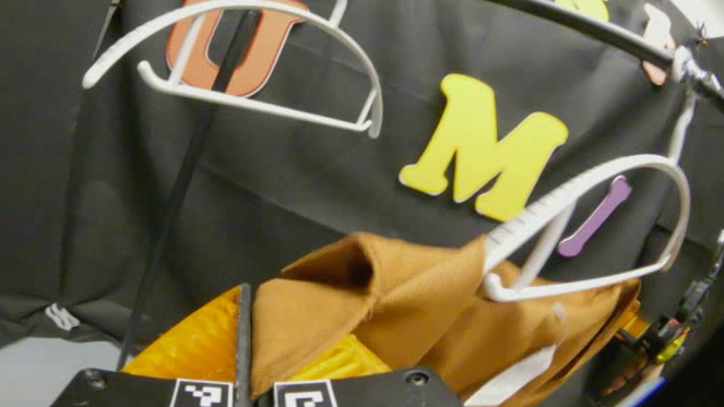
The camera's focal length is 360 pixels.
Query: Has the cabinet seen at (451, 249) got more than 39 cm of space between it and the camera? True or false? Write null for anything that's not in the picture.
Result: null
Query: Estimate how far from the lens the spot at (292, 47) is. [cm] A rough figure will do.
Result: 63 cm
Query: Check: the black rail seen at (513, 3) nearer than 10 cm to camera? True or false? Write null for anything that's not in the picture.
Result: false
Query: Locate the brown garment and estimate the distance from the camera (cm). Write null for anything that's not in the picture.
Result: (426, 308), 13 cm
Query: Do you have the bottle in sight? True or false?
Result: false
